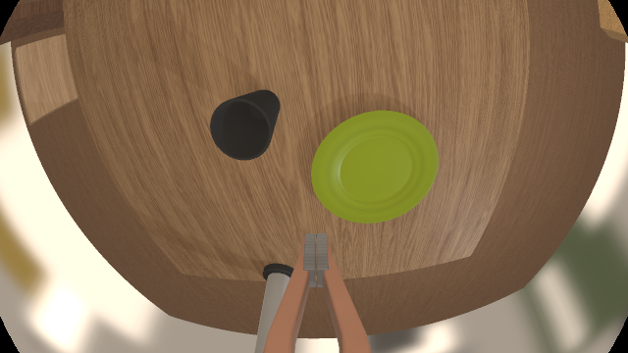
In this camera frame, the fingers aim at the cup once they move up.
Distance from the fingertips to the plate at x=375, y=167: 22 centimeters.
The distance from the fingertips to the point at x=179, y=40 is 33 centimeters.
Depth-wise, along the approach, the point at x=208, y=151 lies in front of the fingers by 21 centimeters.
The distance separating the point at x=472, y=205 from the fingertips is 42 centimeters.
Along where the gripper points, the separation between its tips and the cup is 16 centimeters.
